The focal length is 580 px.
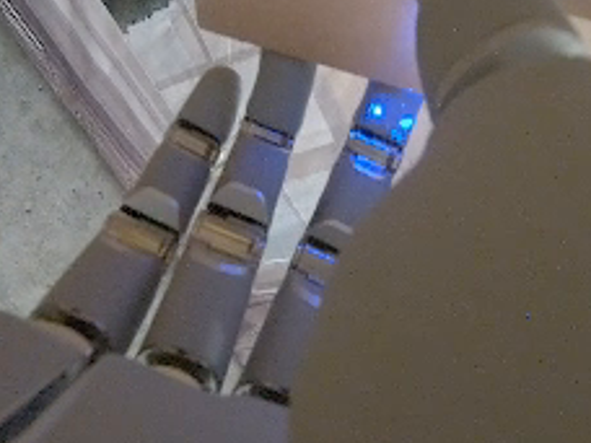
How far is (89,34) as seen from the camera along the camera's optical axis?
0.618 m

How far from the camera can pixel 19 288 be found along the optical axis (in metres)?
0.654

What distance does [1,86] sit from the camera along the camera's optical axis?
681 millimetres

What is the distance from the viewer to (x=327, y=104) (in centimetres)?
58.0

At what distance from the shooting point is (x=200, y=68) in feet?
1.989

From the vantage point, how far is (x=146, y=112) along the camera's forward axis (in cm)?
66.4

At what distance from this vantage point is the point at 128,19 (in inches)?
23.38

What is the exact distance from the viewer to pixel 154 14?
1.909 feet

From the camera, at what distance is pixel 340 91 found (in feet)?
1.868

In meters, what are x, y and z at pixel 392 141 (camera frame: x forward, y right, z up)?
(0.142, 0.024, 0.018)
